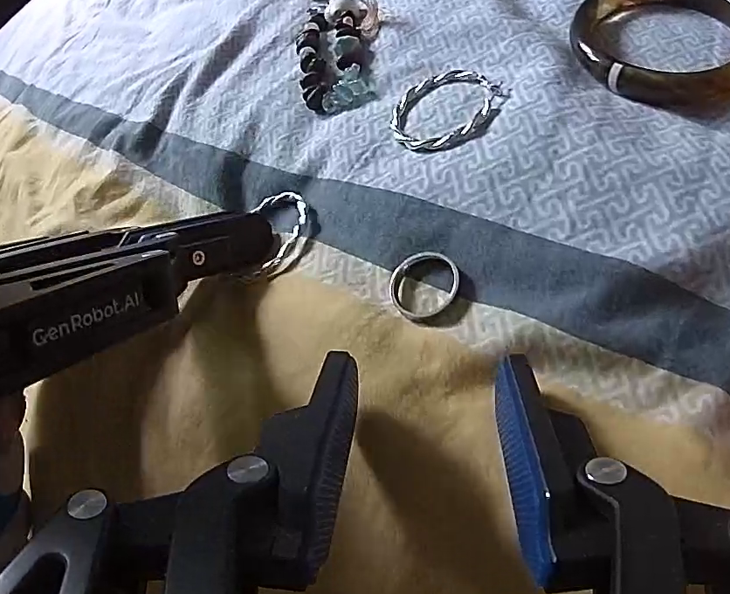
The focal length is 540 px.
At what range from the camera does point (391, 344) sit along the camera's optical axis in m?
0.145

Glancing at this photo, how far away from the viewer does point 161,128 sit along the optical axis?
256mm

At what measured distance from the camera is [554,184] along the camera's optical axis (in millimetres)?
147

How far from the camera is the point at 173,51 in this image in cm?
30.3

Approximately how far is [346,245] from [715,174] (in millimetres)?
115

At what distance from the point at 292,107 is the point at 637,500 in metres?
0.199

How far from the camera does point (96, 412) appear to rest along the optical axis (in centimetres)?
17.3

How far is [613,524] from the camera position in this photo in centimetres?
6.7

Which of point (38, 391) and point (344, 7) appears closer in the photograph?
point (38, 391)

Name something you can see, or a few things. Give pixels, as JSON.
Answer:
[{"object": "small silver ring", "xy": [425, 287]}]

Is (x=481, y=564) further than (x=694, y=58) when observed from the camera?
No

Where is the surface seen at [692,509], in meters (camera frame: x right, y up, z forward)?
(0.049, -0.035, 0.068)

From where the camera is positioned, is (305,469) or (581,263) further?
(581,263)

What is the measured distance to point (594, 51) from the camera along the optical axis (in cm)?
16.3

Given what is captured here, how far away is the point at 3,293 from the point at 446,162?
134mm

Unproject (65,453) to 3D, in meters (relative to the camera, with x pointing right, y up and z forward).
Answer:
(-0.108, -0.059, 0.168)

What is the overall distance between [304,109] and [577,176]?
121 millimetres

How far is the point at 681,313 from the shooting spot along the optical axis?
4.64 inches
